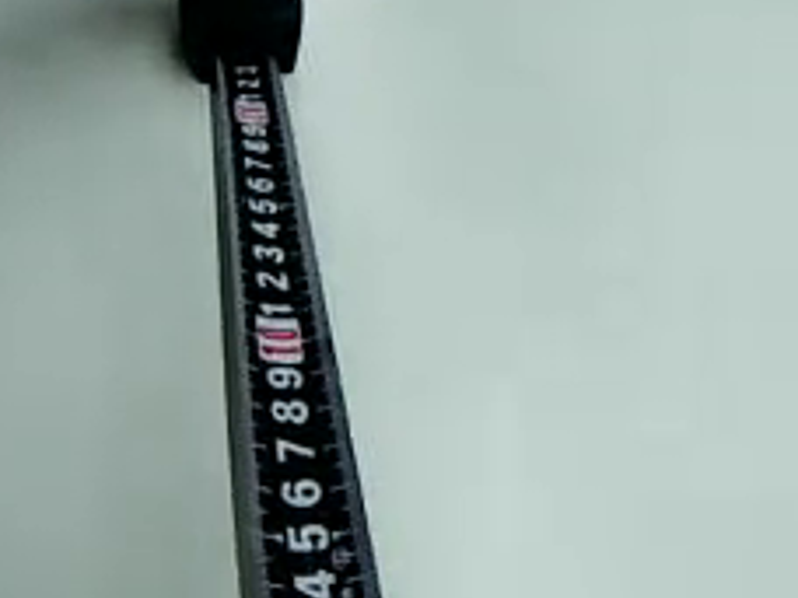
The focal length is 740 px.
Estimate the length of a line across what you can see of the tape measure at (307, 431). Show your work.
Actual size ~ 2.4 cm
Edges: (235, 446), (348, 424)
Size in the image = sqrt((348 - 235)**2 + (446 - 424)**2) = 115 px
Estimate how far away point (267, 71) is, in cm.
23.9
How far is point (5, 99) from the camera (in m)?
0.249
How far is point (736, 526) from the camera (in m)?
0.156
